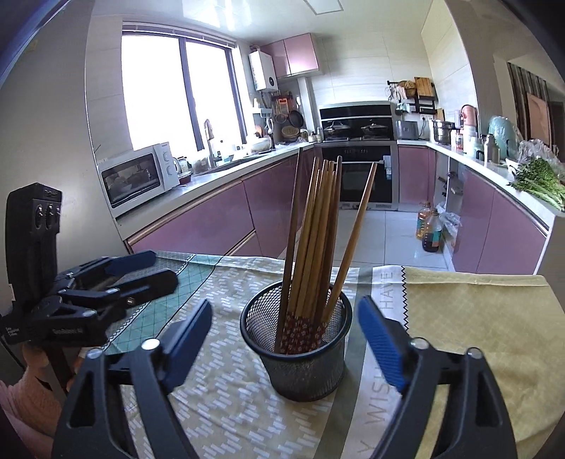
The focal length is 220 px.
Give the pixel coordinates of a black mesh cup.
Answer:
[304,367]

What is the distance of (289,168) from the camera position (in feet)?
5.706

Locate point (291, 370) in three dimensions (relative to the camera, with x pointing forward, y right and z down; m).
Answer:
(0.145, 0.007, 0.096)

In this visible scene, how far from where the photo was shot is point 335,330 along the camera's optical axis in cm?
16.7

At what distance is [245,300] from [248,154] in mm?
1910

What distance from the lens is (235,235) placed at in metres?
1.133

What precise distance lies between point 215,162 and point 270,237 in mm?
746

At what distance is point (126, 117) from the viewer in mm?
894

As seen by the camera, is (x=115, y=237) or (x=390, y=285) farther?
(x=115, y=237)

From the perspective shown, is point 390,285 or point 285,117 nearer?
point 390,285

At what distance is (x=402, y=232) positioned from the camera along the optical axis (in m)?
1.794

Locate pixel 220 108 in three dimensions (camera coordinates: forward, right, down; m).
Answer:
(1.847, -0.642, -1.396)

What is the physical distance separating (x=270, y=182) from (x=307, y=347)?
1389 millimetres

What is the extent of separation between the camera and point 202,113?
5.392 ft

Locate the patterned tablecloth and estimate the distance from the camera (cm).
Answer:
[219, 396], 19.0 cm

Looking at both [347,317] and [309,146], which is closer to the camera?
[347,317]

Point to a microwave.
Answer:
(138, 176)

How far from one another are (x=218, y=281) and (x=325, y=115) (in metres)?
2.635

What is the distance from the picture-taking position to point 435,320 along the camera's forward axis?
0.709 feet

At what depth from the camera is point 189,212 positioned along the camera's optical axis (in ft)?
2.736
